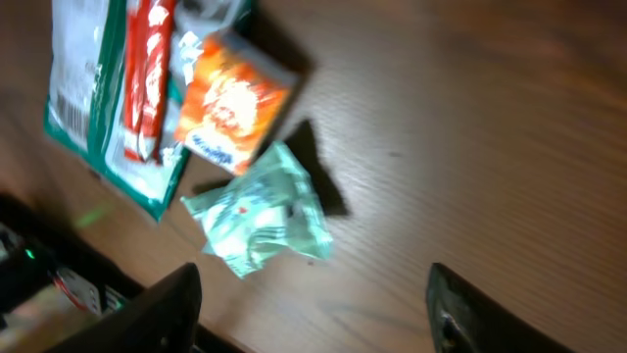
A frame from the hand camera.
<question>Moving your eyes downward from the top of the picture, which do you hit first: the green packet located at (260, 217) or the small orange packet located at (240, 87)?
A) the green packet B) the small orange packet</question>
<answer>B</answer>
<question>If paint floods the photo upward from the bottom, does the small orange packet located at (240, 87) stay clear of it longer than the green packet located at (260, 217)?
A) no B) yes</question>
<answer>B</answer>
